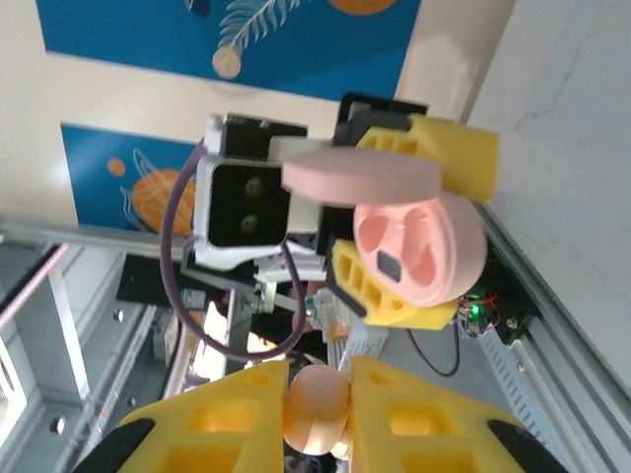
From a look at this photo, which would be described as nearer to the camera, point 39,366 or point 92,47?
point 92,47

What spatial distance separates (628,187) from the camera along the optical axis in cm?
35.4

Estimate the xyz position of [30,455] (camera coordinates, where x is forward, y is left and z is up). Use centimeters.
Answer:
(394.9, 291.2, -225.4)

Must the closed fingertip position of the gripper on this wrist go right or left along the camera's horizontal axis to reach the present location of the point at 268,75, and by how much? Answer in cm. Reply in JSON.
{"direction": "left", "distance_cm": 8.1}

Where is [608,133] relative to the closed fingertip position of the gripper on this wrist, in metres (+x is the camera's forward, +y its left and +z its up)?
(0.290, -0.294, 0.137)

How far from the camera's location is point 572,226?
41.5cm

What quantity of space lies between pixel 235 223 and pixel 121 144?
26.09 inches

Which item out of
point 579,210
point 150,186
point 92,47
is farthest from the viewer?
point 150,186

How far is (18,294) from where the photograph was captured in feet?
8.707

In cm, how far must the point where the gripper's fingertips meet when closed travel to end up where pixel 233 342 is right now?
97.1

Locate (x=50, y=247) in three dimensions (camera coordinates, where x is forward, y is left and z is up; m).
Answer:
(3.032, 2.076, -0.090)

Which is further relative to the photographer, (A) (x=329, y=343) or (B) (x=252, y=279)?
(A) (x=329, y=343)

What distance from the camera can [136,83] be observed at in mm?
686

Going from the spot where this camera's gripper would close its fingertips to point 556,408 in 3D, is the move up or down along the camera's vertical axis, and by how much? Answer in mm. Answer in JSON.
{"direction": "down", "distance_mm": 147}

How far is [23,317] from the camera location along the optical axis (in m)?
3.567

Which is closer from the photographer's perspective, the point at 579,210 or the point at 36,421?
the point at 579,210

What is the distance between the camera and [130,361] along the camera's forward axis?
17.120ft

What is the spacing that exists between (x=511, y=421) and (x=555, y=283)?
17.16 inches

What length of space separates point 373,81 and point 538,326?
1.579 feet

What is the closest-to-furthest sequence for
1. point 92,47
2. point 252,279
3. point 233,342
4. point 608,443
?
point 608,443
point 252,279
point 92,47
point 233,342

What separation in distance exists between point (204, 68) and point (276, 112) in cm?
14.5

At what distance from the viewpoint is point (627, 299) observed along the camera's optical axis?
341 mm

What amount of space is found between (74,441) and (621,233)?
5.265 meters

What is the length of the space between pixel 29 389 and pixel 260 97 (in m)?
4.671

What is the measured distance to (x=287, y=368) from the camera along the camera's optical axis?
82 mm

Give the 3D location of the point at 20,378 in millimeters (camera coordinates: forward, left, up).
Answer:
(3748, 2867, -1393)

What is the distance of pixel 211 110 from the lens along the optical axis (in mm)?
716
